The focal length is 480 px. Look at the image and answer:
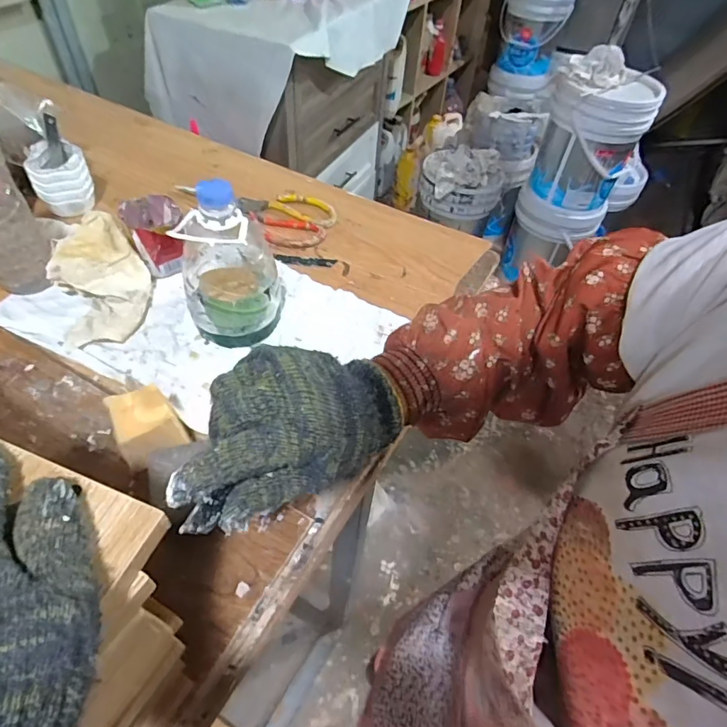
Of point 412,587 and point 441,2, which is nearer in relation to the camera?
point 412,587

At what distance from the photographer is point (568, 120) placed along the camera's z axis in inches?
58.42

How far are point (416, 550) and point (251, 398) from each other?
3.720 feet

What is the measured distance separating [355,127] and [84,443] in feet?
5.15

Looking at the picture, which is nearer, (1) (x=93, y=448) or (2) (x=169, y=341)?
(1) (x=93, y=448)

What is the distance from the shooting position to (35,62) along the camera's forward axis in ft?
3.69

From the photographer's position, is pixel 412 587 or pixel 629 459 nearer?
pixel 629 459

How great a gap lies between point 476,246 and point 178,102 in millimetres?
1091

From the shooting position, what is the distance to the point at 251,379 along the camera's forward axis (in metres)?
0.28

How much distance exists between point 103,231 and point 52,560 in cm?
44.5

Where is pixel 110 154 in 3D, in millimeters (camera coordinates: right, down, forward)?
(-409, -337, 781)

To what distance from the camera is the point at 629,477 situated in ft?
0.78

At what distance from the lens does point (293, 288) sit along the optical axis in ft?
1.99

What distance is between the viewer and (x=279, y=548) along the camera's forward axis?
1.307ft

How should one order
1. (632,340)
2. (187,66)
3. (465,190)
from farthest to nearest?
1. (465,190)
2. (187,66)
3. (632,340)

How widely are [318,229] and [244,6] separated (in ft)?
3.22

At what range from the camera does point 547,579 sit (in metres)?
0.26

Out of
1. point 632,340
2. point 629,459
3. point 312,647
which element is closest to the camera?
point 629,459

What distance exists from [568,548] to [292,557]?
22.8 centimetres

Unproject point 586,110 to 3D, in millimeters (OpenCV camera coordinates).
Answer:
(662, -752, 1433)

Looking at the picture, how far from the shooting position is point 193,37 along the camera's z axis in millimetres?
1177

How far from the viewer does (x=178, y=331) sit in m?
0.55

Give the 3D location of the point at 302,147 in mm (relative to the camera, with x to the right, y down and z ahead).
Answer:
(-183, -647, 1443)
